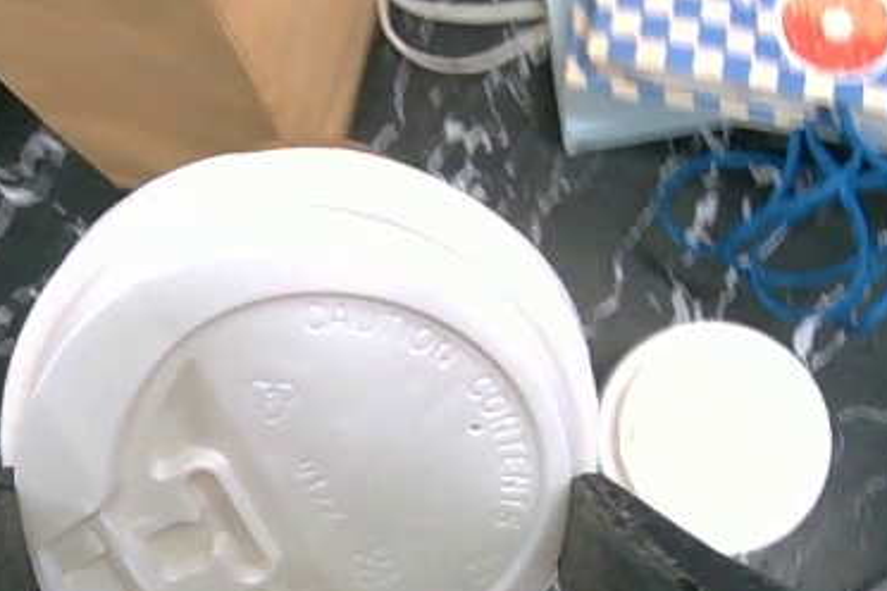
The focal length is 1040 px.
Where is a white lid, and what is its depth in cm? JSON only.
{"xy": [716, 425], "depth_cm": 39.0}
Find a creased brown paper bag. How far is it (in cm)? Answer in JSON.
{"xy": [182, 56], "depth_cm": 30.7}
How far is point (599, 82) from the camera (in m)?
0.439
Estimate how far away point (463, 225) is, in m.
0.126
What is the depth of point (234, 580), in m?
0.145
